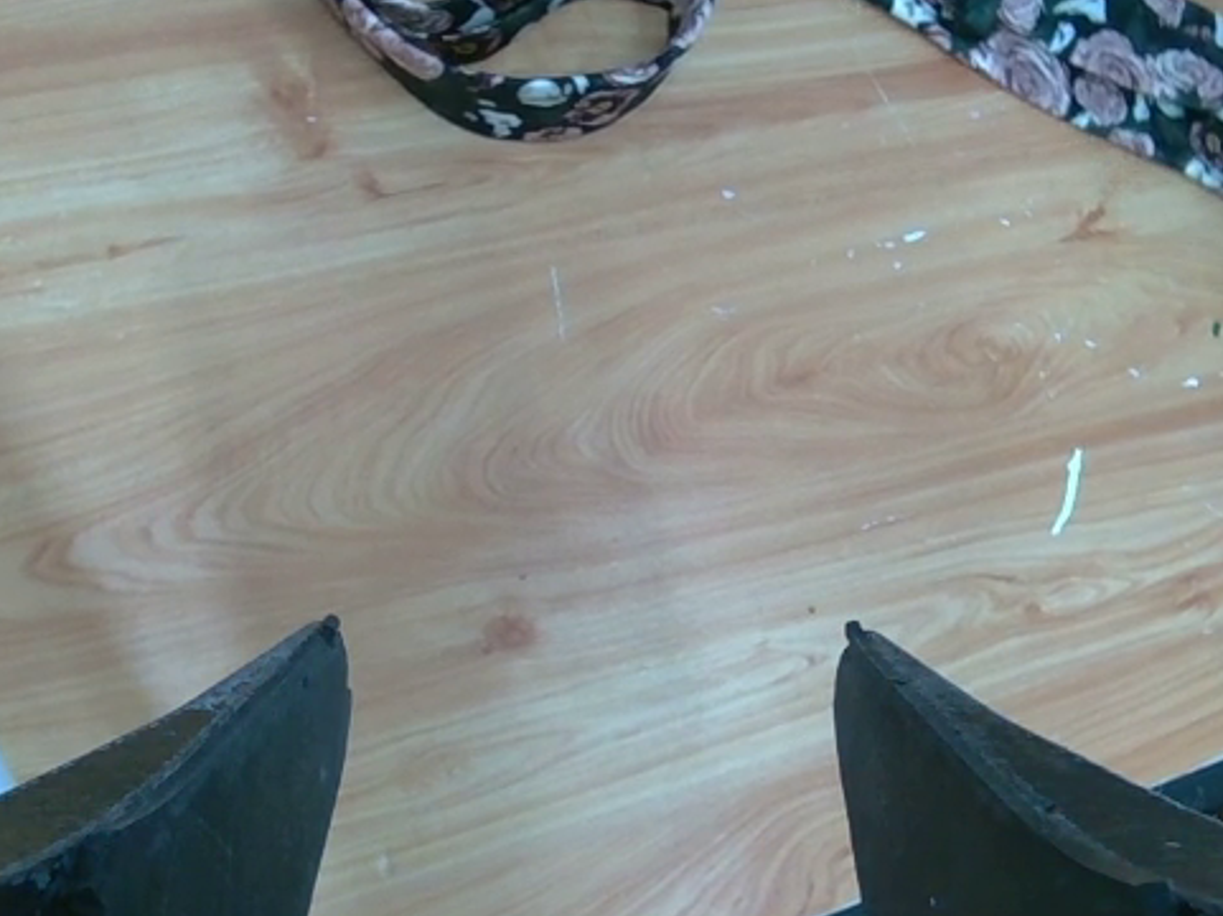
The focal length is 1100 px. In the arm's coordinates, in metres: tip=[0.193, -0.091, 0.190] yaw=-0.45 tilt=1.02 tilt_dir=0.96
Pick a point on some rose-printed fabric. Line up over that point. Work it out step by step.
Rose-printed fabric: pixel (1132, 62)
Where the gripper would land: (431, 639)
Offset right in the image ≈ 0.254 m
Offset up in the image ≈ 0.221 m
Image right, in the arm's axes = (cos(yaw), sin(yaw)) = (cos(-0.45), sin(-0.45)) = (0.900, -0.435)
Image up, in the arm's axes = (-sin(yaw), cos(yaw)) = (0.435, 0.900)
Move = offset right * image right + offset up * image up = 0.254 * (0.900, -0.435) + 0.221 * (0.435, 0.900) = (0.325, 0.088) m
Goal = tip + move = (0.193, -0.091) + (0.325, 0.088) = (0.518, -0.003) m
Length of the move = sqrt(0.325^2 + 0.088^2) = 0.337 m
Lined up before moving (within 0.02 m)? 0.337 >= 0.02, so no
